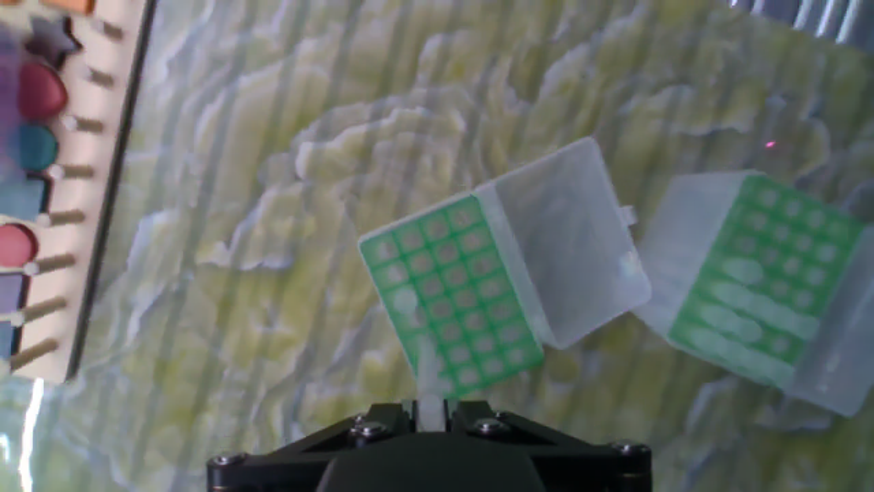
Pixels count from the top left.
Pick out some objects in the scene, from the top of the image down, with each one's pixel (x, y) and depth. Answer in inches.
1. dark wooden star: [52, 41], 19.1 in
2. wooden peg board: [100, 79], 19.0 in
3. teal wooden disc: [38, 149], 19.5 in
4. blue wooden block: [22, 201], 19.7 in
5. red wooden disc: [18, 246], 19.8 in
6. purple wooden block: [11, 286], 20.1 in

